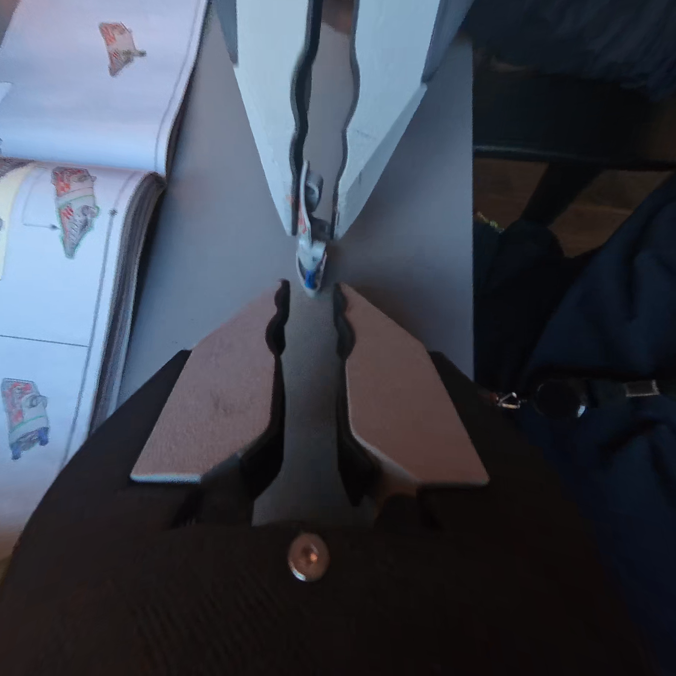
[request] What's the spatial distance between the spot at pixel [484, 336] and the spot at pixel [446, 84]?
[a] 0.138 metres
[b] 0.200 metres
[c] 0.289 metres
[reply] [b] 0.200 metres
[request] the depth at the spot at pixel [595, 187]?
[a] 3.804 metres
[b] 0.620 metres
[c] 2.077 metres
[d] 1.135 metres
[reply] [d] 1.135 metres
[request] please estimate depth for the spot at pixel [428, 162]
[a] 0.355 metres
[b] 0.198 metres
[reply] [b] 0.198 metres
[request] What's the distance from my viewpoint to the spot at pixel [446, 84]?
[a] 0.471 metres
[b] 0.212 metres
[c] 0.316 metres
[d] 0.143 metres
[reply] [b] 0.212 metres
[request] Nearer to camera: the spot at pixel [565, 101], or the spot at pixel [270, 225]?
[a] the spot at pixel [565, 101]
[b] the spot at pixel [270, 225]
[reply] [b] the spot at pixel [270, 225]
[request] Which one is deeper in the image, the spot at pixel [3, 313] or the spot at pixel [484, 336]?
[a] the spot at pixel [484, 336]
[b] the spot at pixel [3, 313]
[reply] [a] the spot at pixel [484, 336]
